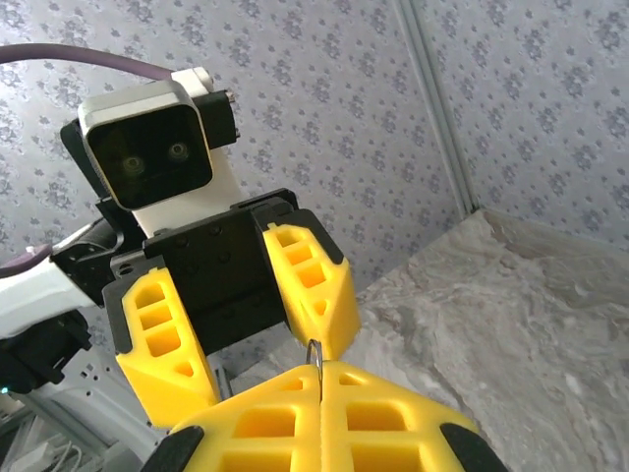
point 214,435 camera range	6.2 cm
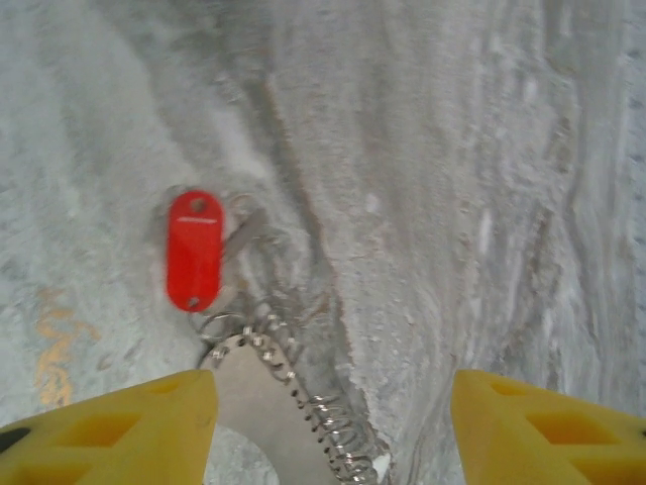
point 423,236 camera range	25.1 cm
